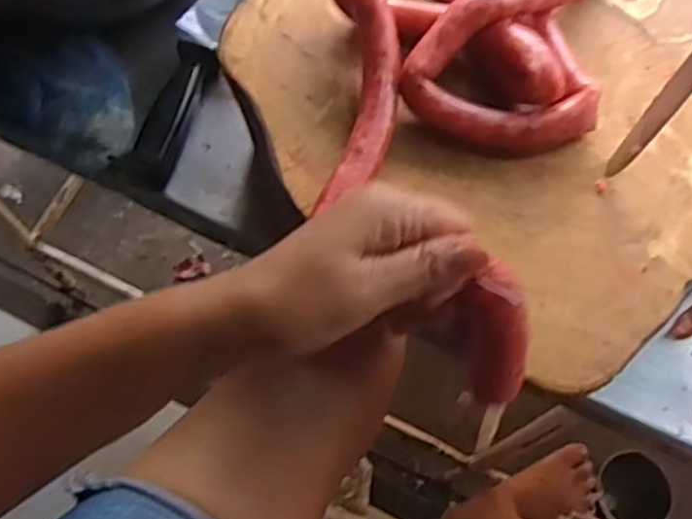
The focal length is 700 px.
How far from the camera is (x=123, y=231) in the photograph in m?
1.342

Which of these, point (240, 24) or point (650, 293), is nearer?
point (650, 293)

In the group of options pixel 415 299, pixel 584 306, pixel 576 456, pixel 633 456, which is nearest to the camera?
pixel 415 299

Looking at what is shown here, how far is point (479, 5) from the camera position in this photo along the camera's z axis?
1.492 ft

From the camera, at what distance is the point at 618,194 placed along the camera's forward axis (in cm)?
46.9

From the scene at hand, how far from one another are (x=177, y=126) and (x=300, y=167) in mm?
139

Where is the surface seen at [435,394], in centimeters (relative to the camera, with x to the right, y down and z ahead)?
(15.2, 22.7, 120.1)

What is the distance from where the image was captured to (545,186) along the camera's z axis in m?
0.470

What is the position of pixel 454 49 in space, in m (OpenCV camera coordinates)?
(0.071, -0.139, 0.460)

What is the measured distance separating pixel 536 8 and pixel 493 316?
258 millimetres

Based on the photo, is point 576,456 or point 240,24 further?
point 576,456

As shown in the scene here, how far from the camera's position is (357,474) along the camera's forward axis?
1104 mm

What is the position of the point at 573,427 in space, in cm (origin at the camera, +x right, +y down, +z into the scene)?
(36.6, 26.9, 114.6)

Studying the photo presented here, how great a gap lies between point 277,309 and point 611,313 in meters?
0.246

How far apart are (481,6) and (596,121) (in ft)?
0.364

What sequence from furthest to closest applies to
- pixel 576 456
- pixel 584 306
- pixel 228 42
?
pixel 576 456
pixel 228 42
pixel 584 306

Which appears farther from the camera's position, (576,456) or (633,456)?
(633,456)

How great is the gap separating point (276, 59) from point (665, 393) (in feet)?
1.222

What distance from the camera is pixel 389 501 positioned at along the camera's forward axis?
1180mm

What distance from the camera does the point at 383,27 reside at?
0.464 m

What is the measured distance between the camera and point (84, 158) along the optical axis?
1.850 ft

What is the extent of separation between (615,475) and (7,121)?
3.396 ft

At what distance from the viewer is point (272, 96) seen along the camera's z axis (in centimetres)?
48.5
